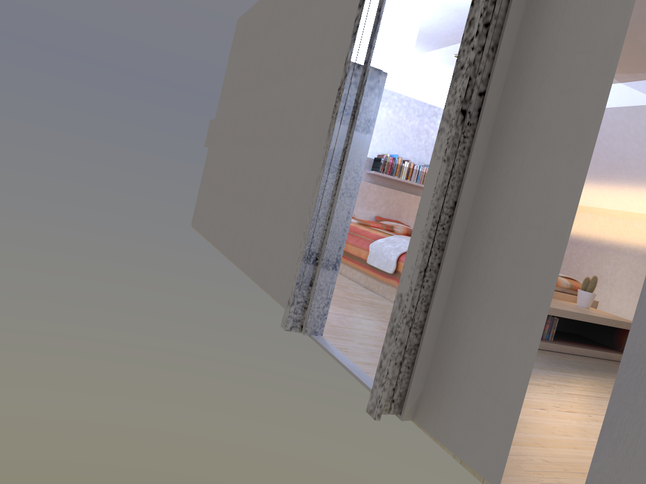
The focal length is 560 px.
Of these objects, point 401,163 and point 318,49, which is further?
point 401,163

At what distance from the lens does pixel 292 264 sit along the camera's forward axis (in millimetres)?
3275

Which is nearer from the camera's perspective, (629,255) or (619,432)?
(619,432)

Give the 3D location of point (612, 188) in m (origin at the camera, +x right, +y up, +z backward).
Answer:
(3.16, 0.59, -6.10)

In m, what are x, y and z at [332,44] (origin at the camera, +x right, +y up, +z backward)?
(0.06, 1.19, -3.38)

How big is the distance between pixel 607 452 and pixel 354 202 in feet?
4.93

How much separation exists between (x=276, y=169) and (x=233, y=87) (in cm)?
224

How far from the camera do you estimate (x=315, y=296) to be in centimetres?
269

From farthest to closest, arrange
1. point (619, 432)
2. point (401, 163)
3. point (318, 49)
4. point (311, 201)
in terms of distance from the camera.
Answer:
point (401, 163)
point (318, 49)
point (311, 201)
point (619, 432)

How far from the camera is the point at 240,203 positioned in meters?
4.63

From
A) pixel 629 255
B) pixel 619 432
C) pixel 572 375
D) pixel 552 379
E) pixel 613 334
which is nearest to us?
pixel 619 432

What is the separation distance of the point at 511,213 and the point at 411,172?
18.5ft

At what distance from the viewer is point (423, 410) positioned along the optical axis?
1.89 metres

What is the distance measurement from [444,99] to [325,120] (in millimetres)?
4685

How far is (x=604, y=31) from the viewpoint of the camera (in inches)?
58.9

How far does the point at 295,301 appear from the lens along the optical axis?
2700mm

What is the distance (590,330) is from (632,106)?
7.38ft

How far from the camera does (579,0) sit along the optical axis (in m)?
1.60

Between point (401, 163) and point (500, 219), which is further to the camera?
point (401, 163)

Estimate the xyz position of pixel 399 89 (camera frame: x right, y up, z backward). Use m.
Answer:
(0.99, 1.96, -7.20)

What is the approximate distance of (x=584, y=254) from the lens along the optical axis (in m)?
6.59

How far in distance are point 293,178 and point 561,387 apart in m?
1.96

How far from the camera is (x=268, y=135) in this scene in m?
4.26
